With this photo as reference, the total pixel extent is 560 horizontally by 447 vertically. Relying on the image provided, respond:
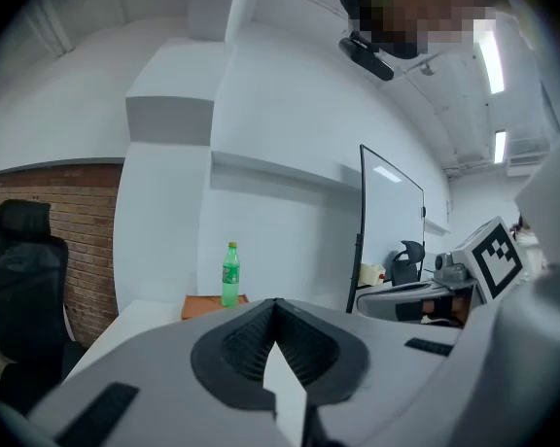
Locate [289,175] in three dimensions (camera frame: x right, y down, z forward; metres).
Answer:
(0.060, -0.306, 0.910)

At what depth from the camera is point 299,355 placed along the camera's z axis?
0.066m

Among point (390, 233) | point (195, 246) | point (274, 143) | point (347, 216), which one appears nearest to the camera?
point (195, 246)

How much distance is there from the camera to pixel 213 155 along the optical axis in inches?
26.48

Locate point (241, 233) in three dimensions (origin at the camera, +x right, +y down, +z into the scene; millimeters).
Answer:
(-221, 58, 826)

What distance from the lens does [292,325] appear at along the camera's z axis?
0.248 feet

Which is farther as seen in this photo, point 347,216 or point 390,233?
point 347,216

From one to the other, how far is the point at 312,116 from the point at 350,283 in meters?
1.356

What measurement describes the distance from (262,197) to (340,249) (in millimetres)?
735

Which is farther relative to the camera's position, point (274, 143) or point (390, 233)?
point (390, 233)

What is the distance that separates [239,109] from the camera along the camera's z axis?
0.677 metres

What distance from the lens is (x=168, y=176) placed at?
52.3 cm

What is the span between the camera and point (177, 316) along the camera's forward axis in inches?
16.82

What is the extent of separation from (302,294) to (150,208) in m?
1.048

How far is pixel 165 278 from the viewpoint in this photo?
501 millimetres

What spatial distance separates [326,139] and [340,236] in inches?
28.56

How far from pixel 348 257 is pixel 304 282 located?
45.5 cm

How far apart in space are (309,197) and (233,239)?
0.580m

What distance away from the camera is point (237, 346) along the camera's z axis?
0.055m

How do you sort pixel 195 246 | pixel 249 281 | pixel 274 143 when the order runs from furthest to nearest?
pixel 249 281 → pixel 274 143 → pixel 195 246

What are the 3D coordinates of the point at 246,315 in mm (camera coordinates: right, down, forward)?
(-19, 53, 74)

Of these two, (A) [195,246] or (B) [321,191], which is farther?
(B) [321,191]

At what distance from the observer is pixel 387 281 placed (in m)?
0.921
